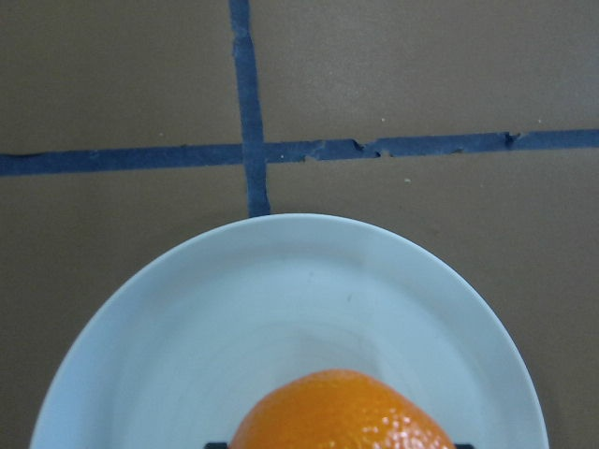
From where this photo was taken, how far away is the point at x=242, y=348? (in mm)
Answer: Close to 176 mm.
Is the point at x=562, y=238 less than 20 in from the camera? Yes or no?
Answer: yes
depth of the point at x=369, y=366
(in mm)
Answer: Approximately 182 mm.
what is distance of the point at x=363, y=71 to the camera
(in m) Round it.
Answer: About 0.21 m from the camera.
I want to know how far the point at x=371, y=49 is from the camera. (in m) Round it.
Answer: I'd estimate 0.21 m.
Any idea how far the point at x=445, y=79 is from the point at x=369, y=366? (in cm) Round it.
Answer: Roughly 14 cm in a straight line.
